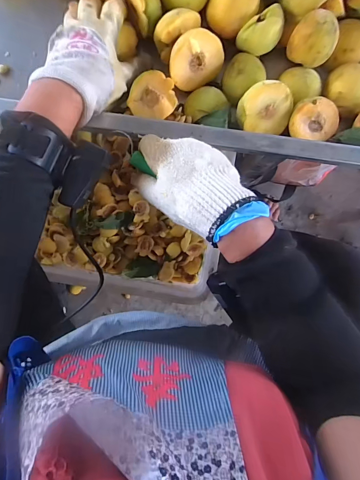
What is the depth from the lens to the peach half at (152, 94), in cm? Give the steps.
Edges: (126, 101), (177, 101)
Real span across the line of sight ~ 6.3 cm
Span in pixels = 177 - 126 = 51 px
Focal length ~ 300 px
Depth = focal length * real span / span in pixels = 300 * 6.3 / 51 = 37.1 cm
